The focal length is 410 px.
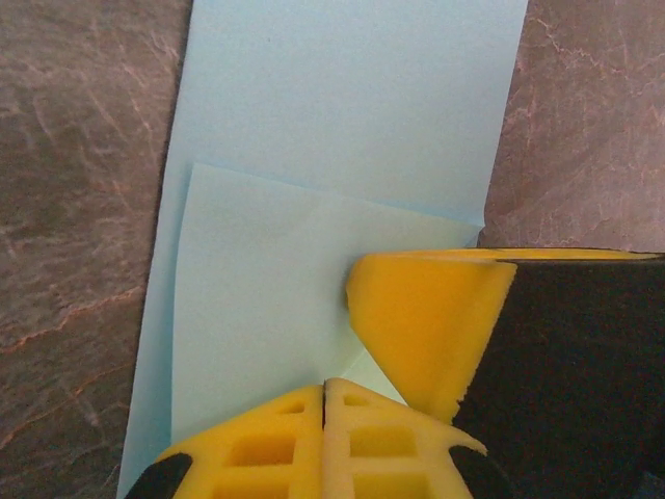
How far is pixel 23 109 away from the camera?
0.060 m

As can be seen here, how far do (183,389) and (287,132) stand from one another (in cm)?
5.7

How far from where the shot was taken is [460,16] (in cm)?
10.9

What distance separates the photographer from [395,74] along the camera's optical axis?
0.327 ft

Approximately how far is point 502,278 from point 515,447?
1.19 inches

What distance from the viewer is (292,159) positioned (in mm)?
88

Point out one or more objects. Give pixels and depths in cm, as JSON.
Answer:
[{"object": "sheet", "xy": [343, 104], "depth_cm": 9.3}]

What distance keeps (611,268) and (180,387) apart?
0.083 meters

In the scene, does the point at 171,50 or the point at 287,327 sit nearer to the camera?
the point at 171,50

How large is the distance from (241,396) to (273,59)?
7.2cm

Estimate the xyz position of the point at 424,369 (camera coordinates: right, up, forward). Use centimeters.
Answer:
(1.9, -2.3, 7.9)

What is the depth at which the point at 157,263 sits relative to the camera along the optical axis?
75 mm

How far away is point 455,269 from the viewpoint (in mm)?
78

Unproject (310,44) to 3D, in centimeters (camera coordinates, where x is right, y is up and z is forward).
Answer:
(-0.4, 4.3, 8.5)

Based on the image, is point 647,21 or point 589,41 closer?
point 589,41

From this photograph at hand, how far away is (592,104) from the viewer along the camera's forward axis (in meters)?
0.159

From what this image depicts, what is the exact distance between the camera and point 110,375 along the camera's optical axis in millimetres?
74
